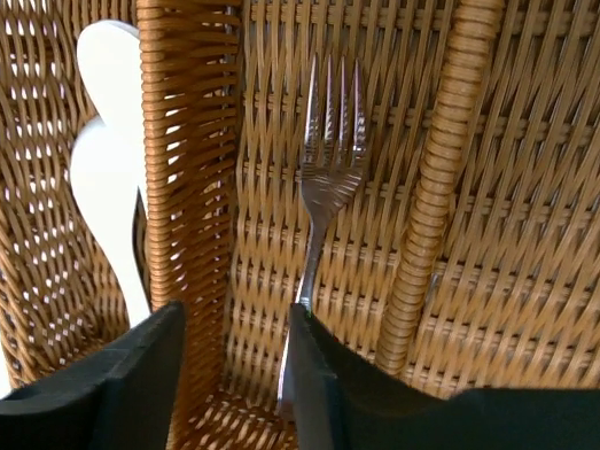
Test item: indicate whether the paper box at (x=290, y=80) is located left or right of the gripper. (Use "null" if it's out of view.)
null
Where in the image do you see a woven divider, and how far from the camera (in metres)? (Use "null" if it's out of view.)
(x=191, y=156), 0.164 m
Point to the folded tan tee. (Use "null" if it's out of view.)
null
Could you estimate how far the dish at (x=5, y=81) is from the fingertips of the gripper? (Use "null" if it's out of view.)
null
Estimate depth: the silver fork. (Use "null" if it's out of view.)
0.171 m
